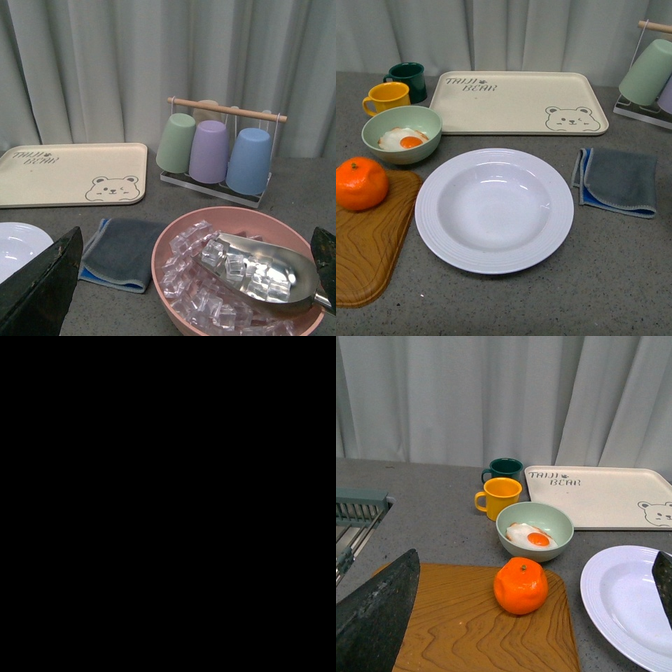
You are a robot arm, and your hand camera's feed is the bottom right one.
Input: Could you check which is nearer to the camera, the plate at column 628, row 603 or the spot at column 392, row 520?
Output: plate at column 628, row 603
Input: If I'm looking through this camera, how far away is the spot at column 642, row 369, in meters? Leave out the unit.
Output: 0.618
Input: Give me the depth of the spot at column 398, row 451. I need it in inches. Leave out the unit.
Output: 30.9
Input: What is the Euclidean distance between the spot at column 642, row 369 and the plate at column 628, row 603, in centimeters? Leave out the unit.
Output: 50.8
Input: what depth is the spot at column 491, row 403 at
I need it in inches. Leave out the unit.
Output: 27.6
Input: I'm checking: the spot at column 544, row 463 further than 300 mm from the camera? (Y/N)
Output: Y
